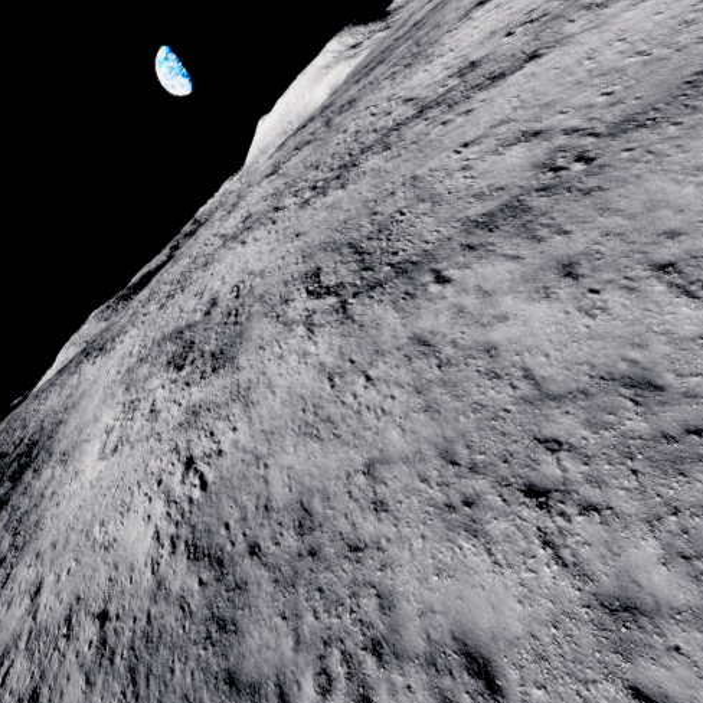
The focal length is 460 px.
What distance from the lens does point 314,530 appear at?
11.8 meters

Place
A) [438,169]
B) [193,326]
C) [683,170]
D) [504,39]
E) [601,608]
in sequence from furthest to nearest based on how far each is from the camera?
[193,326] > [504,39] > [438,169] > [683,170] > [601,608]

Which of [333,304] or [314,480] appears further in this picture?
[333,304]

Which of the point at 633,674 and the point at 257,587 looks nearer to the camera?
the point at 633,674

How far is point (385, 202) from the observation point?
76.4ft

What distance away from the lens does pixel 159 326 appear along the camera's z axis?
44939 millimetres

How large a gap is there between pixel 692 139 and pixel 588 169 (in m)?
2.57

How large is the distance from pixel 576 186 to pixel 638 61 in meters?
6.39

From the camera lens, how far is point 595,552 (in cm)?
778

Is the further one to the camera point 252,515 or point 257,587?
point 252,515

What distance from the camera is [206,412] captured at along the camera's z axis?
68.0 feet

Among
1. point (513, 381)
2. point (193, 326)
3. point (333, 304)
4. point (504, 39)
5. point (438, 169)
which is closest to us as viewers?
point (513, 381)

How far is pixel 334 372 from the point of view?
52.3ft

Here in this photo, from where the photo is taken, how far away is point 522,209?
15.1 metres

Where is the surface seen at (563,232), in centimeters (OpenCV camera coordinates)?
(596, -338, 1313)

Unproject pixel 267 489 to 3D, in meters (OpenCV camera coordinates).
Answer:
(-2.59, 4.16, 14.12)

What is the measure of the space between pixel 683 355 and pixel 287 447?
10625 mm

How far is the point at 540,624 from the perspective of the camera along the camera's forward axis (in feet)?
24.9

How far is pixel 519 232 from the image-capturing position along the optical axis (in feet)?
47.3

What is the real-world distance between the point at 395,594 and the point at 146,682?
302 inches

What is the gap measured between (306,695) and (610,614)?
5.81 m

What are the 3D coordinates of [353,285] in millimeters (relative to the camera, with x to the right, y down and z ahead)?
(56, -2805, 19403)

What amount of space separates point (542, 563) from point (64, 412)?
56.6 meters
